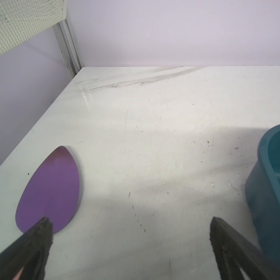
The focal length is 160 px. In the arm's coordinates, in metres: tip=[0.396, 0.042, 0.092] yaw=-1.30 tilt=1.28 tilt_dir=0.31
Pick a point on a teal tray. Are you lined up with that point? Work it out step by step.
Teal tray: pixel (262, 157)
Where the gripper would land if it went straight down: (140, 258)
Offset right in the picture ≈ 0.100 m
Offset up in the picture ≈ 0.044 m
Picture right, in the arm's axes = (cos(yaw), sin(yaw)) = (cos(-1.30), sin(-1.30)) = (0.267, -0.964)
Picture up, in the arm's axes = (-sin(yaw), cos(yaw)) = (0.964, 0.267)
Move = offset right * picture right + offset up * picture up = 0.100 * (0.267, -0.964) + 0.044 * (0.964, 0.267) = (0.069, -0.085) m
New position = tip + move = (0.396, 0.042) + (0.069, -0.085) = (0.465, -0.043) m
Length of the move = sqrt(0.069^2 + (-0.085)^2) = 0.109 m
Lined up (within 0.02 m)? 0.109 >= 0.02, so no
